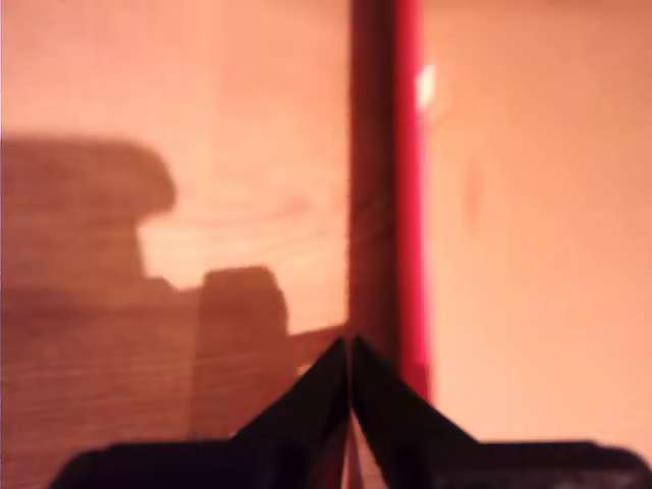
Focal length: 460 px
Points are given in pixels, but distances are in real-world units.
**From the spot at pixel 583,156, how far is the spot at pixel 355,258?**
Roughly 8.5 inches.

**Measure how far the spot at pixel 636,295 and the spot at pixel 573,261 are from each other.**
Roughly 2.0 inches.

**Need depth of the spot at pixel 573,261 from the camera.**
Roughly 12.4 inches.

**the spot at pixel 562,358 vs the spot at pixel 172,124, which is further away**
The spot at pixel 562,358.

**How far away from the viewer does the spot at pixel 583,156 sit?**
Roughly 13.5 inches.

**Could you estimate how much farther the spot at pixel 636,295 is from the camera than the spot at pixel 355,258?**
Roughly 3.2 inches.

